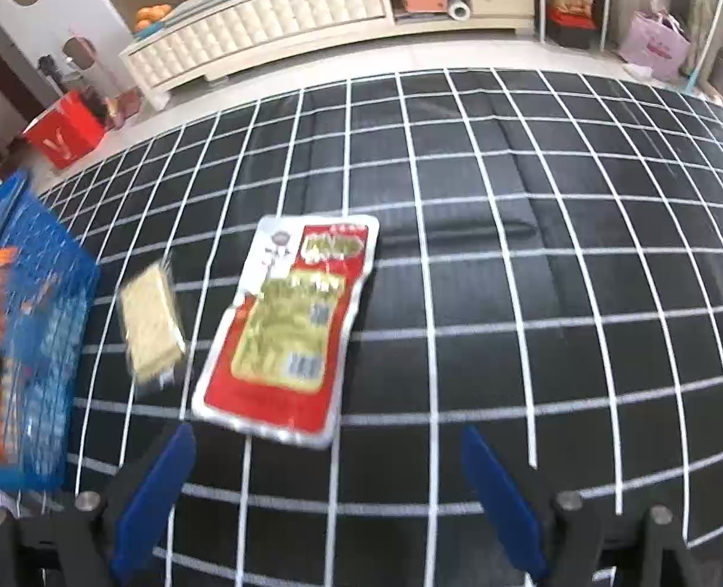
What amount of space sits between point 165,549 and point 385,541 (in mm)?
135

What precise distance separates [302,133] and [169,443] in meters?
0.292

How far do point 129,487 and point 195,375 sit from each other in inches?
6.17

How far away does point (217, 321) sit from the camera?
0.228m

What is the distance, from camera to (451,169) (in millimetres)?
253

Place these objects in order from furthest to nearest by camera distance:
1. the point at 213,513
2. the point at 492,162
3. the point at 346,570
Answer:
1. the point at 492,162
2. the point at 213,513
3. the point at 346,570

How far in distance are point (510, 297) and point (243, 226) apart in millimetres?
193

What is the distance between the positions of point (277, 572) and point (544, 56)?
158.4 cm

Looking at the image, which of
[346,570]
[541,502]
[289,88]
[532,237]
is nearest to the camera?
[541,502]

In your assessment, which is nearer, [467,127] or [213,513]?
[213,513]

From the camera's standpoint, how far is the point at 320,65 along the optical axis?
4.039 ft

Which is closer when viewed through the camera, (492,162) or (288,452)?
(288,452)

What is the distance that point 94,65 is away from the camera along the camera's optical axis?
1.316 meters

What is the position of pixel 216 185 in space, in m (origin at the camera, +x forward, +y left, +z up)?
(0.298, 0.125, 0.097)

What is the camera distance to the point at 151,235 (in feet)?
0.944

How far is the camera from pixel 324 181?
0.887 feet

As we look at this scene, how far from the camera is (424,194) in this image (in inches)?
9.65

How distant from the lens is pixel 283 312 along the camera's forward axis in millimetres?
212

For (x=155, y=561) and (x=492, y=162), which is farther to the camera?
(x=492, y=162)

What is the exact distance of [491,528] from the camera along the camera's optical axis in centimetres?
14.2

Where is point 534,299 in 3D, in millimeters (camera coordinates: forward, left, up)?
(194, -99, -2)

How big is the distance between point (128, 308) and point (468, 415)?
0.237m

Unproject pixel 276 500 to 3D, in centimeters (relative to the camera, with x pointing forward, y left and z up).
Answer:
(16.7, 4.3, -10.8)
